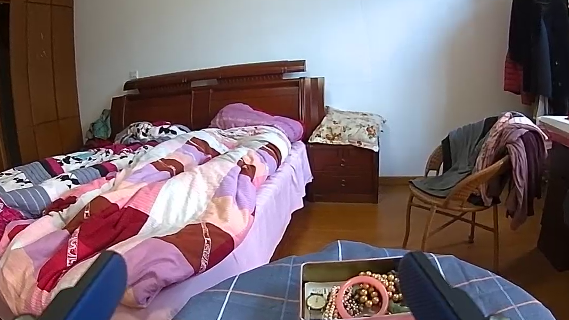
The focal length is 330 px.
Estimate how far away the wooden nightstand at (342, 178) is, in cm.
245.1
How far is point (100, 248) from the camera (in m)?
0.851
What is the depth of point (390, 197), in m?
2.335
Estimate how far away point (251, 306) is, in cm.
46.9
